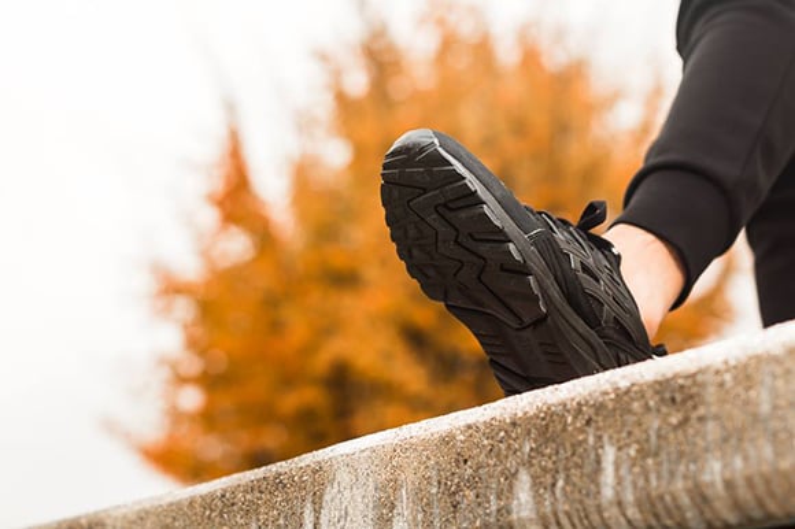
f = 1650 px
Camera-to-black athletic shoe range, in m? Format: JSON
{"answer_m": 1.23}

